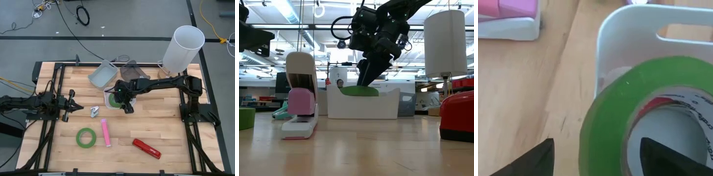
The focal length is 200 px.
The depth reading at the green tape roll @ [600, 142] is 10.0 cm.
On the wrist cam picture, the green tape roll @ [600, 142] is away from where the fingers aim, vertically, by 0.6 cm up.
